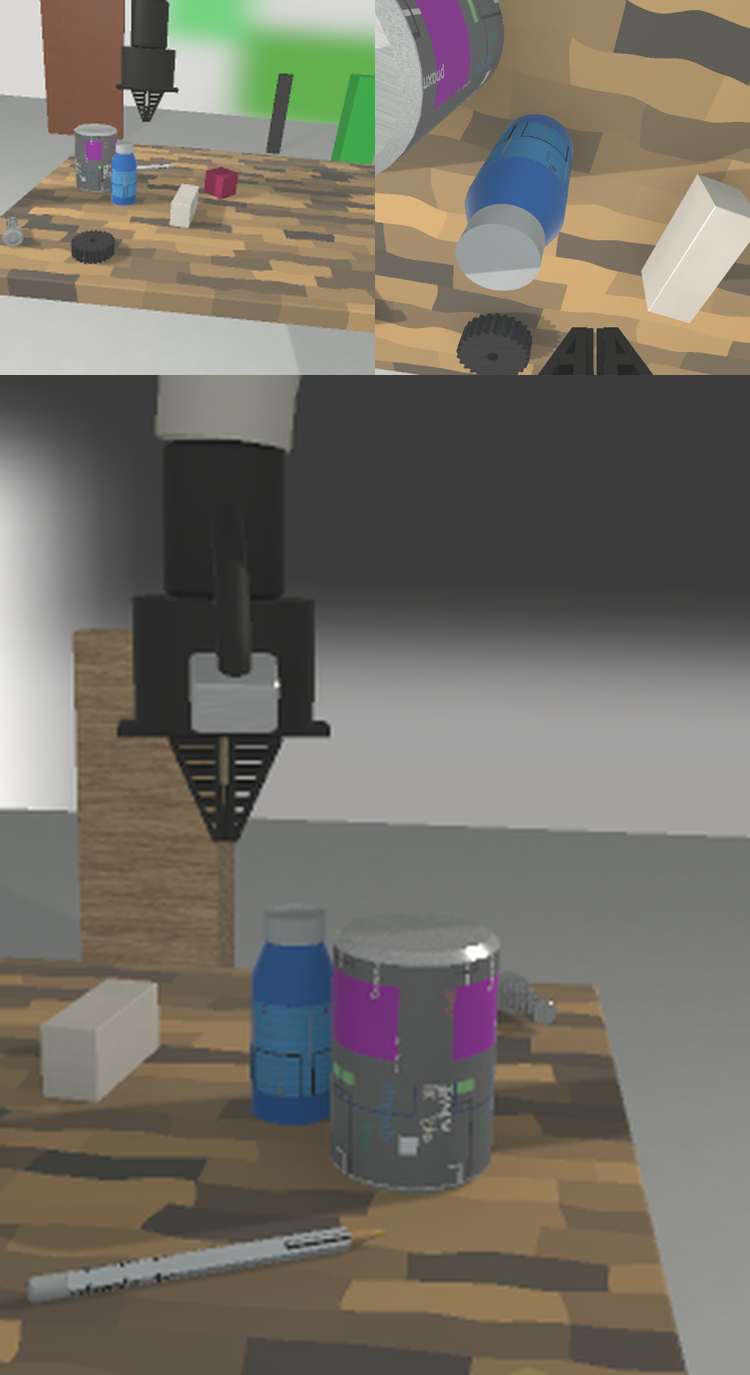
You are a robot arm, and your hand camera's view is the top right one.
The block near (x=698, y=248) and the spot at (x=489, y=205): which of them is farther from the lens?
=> The block near (x=698, y=248).
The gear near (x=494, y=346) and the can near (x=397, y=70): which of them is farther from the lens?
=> The gear.
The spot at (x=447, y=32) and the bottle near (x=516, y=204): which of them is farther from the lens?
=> The bottle near (x=516, y=204).
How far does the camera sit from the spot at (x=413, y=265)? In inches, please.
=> 10.7 inches.
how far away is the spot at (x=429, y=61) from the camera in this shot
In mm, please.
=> 103 millimeters.
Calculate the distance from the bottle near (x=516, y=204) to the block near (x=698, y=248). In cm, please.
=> 11.5 centimeters.
